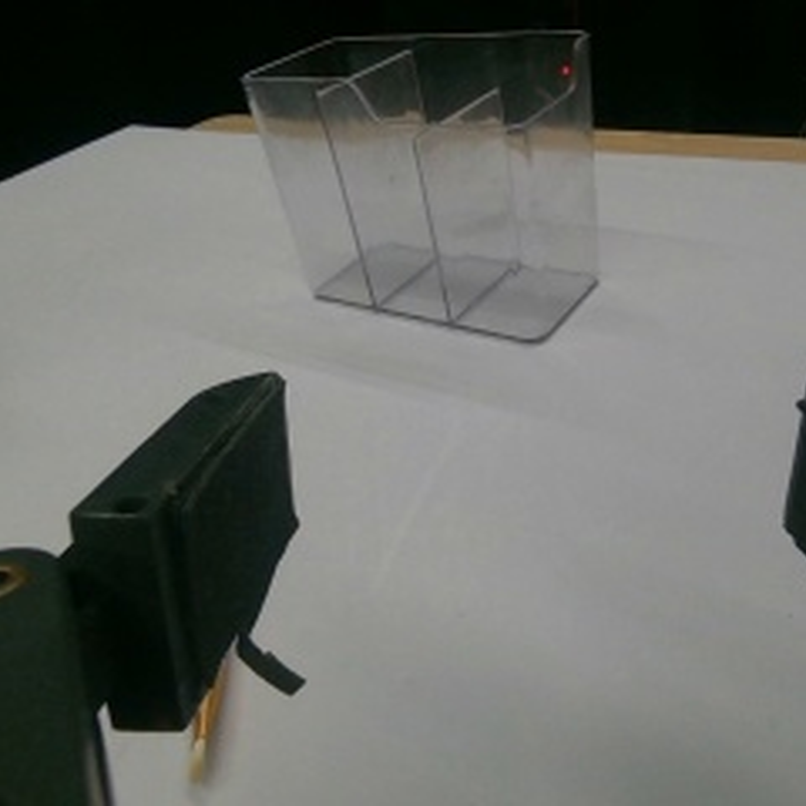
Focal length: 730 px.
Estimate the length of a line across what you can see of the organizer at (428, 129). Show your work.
Actual size ≈ 13.2 cm
Edges: (281, 196), (593, 183)
Apparent size = √((593 − 281)² + (196 − 183)²) = 312 px
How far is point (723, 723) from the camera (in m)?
0.16
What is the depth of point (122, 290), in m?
0.39
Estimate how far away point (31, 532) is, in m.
0.24
